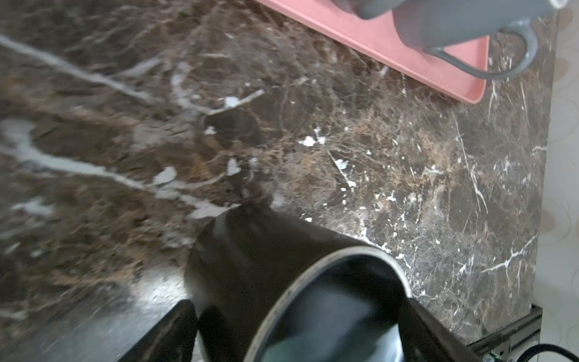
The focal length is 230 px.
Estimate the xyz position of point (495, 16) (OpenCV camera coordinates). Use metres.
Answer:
(0.149, -0.111, 0.164)

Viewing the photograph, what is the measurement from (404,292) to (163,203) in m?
0.13

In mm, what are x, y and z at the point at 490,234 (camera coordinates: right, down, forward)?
(315, 78, 358)

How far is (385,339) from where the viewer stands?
92 millimetres

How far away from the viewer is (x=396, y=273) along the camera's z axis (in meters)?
0.09

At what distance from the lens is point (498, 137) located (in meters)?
0.36

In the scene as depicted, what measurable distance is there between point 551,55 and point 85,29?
2.485 ft

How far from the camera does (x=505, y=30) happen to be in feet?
0.56

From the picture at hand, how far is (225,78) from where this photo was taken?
149 millimetres

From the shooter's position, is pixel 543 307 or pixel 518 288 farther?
pixel 543 307

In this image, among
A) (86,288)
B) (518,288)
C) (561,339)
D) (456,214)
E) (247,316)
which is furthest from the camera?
(561,339)

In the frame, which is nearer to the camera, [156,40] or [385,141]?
[156,40]

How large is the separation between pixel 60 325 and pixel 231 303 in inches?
3.91

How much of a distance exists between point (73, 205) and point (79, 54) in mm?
68

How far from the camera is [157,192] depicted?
0.13 metres

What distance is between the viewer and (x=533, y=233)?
0.46 m

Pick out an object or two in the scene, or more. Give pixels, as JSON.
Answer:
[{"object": "black mug", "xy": [253, 260]}]

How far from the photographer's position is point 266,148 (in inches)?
6.47
